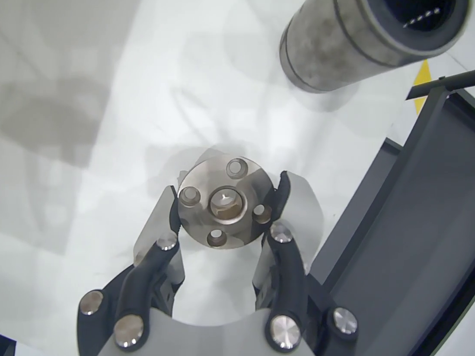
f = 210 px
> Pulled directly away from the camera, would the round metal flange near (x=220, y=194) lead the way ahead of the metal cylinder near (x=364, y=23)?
yes
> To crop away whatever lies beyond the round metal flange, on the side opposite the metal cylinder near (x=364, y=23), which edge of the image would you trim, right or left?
left
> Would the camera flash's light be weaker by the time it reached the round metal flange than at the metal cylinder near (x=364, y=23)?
yes
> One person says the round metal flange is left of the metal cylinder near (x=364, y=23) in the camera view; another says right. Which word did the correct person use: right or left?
left
